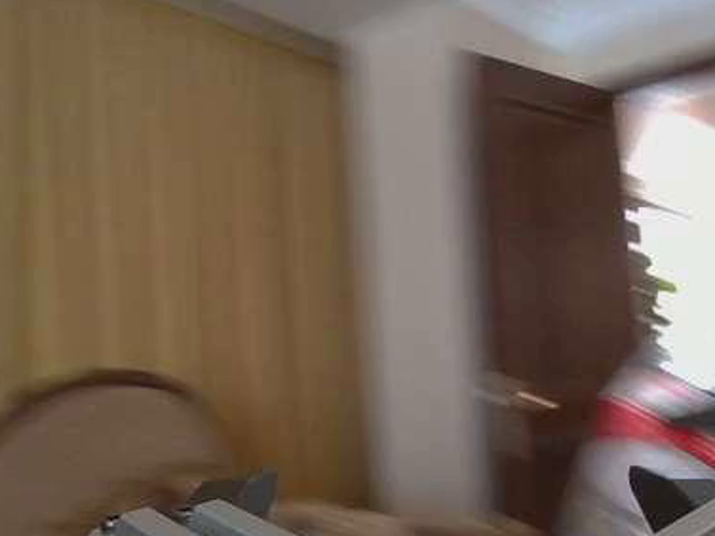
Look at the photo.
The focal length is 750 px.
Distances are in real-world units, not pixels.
Straight-line distance, the spot at pixel x=137, y=403 to the spot at pixel x=423, y=25: 151 cm.
Straight-line distance, the spot at pixel x=533, y=154 to the spot at pixel x=428, y=230: 40 cm.
Straight-line distance, the spot at pixel x=107, y=50 to the spot at pixel x=451, y=95: 100 cm.
The distance between the lens and the spot at pixel x=423, y=25 is 245 cm.
